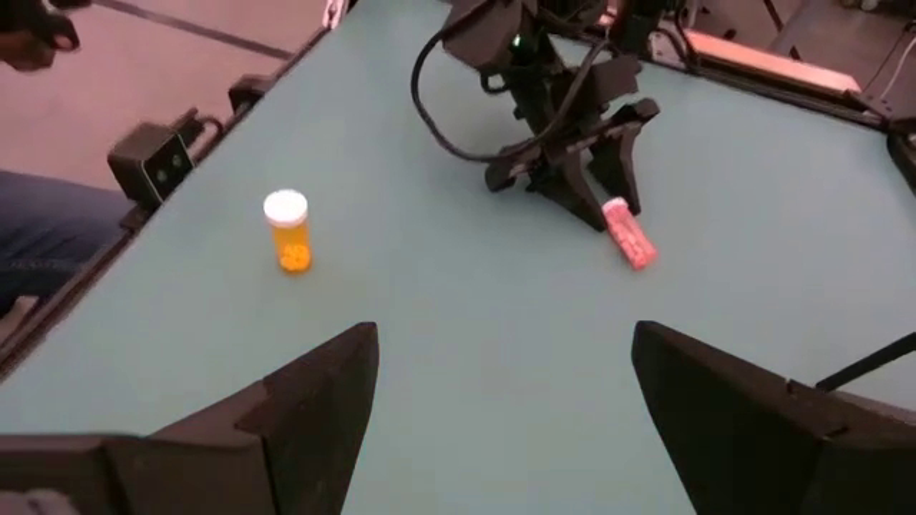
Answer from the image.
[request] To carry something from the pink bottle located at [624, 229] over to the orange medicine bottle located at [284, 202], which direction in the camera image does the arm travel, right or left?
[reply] Left
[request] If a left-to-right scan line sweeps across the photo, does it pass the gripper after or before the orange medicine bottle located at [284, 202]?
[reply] After
